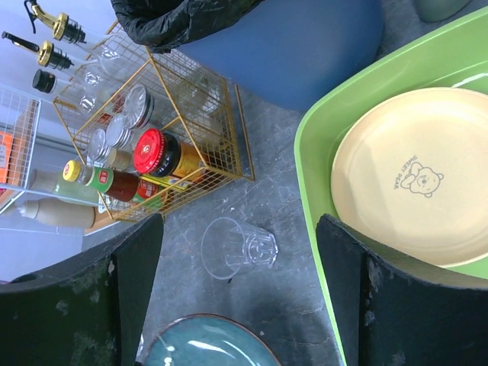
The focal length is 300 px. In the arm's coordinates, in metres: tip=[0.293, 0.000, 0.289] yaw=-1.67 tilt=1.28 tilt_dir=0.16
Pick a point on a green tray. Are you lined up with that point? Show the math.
Green tray: pixel (450, 55)
Where the gripper would land if lowered straight down: (387, 251)
Gap right in the image ≈ 0.103 m
Gap up in the image ≈ 0.188 m
Image right, in the arm's axes = (cos(yaw), sin(yaw)) = (cos(-1.67), sin(-1.67)) = (-0.099, -0.995)
Image up, in the arm's axes = (-sin(yaw), cos(yaw)) = (0.995, -0.099)
Move = gap right × image right + gap up × image up = 0.103 × (-0.099, -0.995) + 0.188 × (0.995, -0.099) = (0.177, -0.121) m
Goal = tip + move = (0.293, 0.000) + (0.177, -0.121) = (0.470, -0.121) m
Length of the move = √(0.177² + (-0.121)²) = 0.214 m
Lined up (within 0.02 m)? 0.214 ≥ 0.02, so no
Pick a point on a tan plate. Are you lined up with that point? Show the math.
Tan plate: pixel (409, 184)
Where the gripper would land if lowered straight down: (387, 251)
Gap right in the image ≈ 0.036 m
Gap up in the image ≈ 0.074 m
Image right, in the arm's axes = (cos(yaw), sin(yaw)) = (cos(-1.67), sin(-1.67)) = (-0.099, -0.995)
Image up, in the arm's axes = (-sin(yaw), cos(yaw)) = (0.995, -0.099)
Move = gap right × image right + gap up × image up = 0.036 × (-0.099, -0.995) + 0.074 × (0.995, -0.099) = (0.070, -0.043) m
Goal = tip + move = (0.293, 0.000) + (0.070, -0.043) = (0.363, -0.043) m
Length of the move = √(0.070² + (-0.043)²) = 0.082 m
Lined up (within 0.02 m)? 0.082 ≥ 0.02, so no
